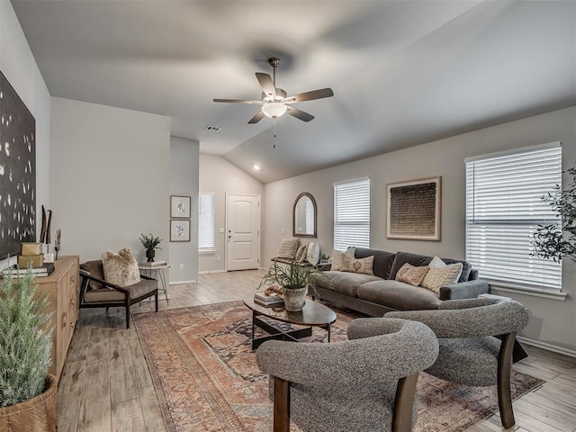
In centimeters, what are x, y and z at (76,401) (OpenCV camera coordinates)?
(-154, 135, 229)

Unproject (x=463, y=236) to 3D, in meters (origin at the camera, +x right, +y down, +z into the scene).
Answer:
(2.33, 0.27, 4.17)

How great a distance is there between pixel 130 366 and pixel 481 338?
289cm

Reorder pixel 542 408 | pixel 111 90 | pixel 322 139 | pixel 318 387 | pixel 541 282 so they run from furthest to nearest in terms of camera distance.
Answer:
pixel 322 139
pixel 111 90
pixel 541 282
pixel 542 408
pixel 318 387

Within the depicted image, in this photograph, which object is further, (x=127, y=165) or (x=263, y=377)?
(x=127, y=165)

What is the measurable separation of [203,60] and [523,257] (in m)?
4.16

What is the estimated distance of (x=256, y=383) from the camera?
2557 millimetres

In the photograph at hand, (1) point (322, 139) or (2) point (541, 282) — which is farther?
(1) point (322, 139)

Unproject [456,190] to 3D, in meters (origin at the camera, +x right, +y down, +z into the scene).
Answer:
(2.29, -0.35, 4.27)

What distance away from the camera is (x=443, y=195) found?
14.6 ft

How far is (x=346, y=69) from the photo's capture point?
3619mm

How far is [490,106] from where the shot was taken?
3547 millimetres

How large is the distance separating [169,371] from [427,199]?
3.95 metres

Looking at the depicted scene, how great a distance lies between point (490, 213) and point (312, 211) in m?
3.87

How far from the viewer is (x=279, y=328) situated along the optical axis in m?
3.75

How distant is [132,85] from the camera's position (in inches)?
159

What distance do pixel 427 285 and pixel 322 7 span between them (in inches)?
126

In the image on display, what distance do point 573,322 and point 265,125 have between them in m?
5.02

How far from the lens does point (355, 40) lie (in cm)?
300

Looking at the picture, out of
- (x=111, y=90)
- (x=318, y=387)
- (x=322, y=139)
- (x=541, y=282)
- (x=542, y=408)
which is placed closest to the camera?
(x=318, y=387)

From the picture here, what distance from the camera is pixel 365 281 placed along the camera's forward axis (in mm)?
4453

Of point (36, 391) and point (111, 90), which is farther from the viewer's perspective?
point (111, 90)

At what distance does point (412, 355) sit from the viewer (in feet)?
4.18
